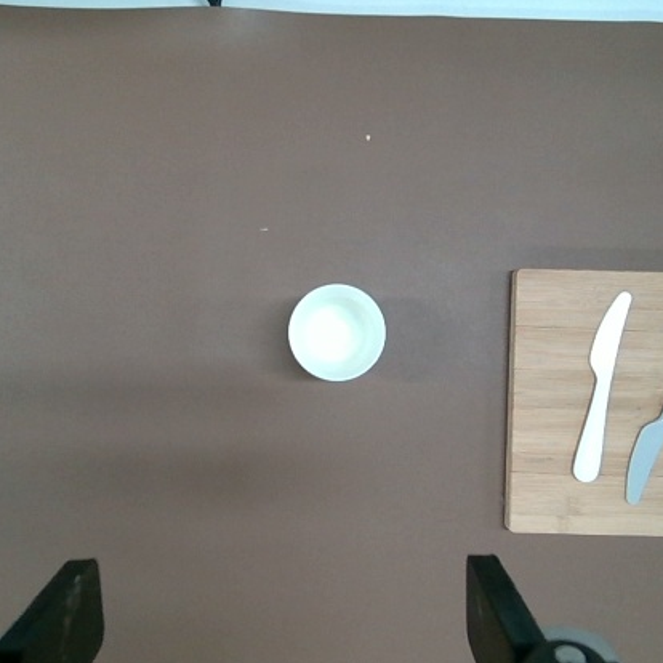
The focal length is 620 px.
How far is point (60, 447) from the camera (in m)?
0.57
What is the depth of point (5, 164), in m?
0.57
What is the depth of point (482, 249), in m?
0.57
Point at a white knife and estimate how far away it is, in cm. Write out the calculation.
Location: (610, 332)
Edge pixels: (582, 481), (616, 297)
Size in the image = sqrt((616 - 582)**2 + (481 - 297)**2) = 187 px
Physical size ~ 16.7 cm
Depth = focal length * physical size / size in the image = 620 * 16.7 / 187 = 55.4 cm
